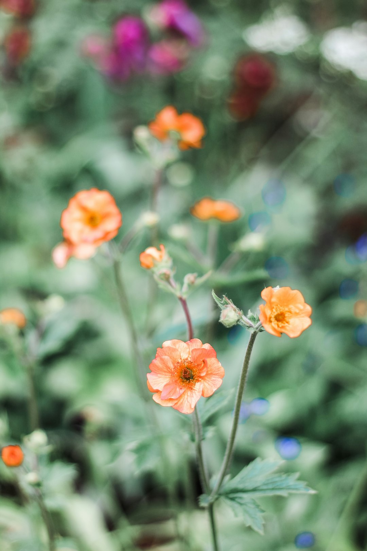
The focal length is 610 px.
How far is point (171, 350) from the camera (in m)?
0.281
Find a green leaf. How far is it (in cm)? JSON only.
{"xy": [265, 481], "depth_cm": 29.9}
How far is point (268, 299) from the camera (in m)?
0.269
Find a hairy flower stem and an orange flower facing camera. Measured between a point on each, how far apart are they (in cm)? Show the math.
Hairy flower stem: pixel (236, 418), depth ≈ 29.4 cm
Orange flower facing camera: pixel (184, 374), depth ≈ 28.6 cm
Gap in the image plane ≈ 3.4 cm
Depth gap = 29.4 - 28.6 = 0.8 cm
Total distance = sqrt(gap in the image plane^2 + depth gap^2) = sqrt(3.4^2 + 0.8^2) = 3.5 cm
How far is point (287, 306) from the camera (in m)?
0.283
